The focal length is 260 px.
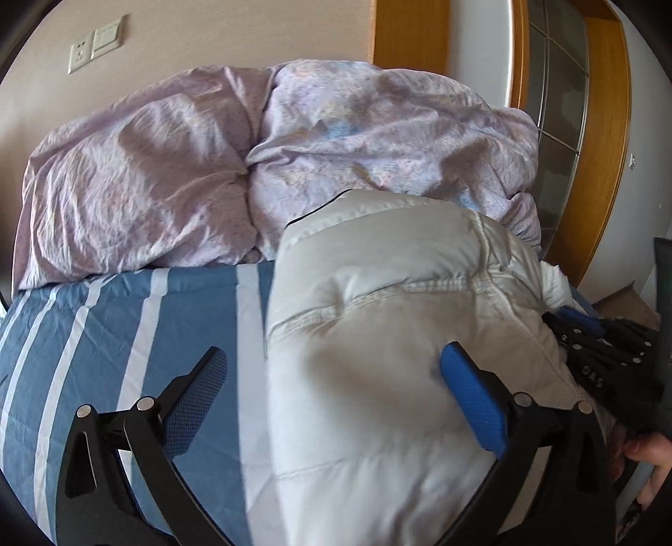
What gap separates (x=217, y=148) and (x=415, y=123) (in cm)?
29.2

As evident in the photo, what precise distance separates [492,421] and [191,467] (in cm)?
20.8

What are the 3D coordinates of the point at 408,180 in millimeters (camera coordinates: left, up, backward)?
(-105, 131, -342)

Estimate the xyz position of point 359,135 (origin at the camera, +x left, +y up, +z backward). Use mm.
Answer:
(-34, 192, -325)

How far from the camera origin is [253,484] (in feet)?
0.446

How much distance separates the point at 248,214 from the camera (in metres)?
0.351

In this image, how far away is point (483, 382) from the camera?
76 mm

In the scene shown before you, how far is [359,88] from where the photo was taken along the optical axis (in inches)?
11.51

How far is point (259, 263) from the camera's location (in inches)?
13.59

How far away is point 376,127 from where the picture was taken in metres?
0.332

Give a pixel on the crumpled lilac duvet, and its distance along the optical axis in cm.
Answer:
[293,159], 34.1 cm

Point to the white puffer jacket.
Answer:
(378, 337)

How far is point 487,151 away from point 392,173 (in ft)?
0.675

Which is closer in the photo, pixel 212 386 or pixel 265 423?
pixel 212 386

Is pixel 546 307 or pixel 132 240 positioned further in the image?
pixel 132 240

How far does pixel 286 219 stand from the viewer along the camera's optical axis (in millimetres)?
342

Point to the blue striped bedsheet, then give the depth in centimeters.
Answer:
(126, 320), 24.6 centimeters

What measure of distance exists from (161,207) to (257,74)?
0.257m

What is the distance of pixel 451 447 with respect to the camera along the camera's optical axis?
3.38 inches

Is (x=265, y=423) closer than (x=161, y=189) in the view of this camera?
Yes
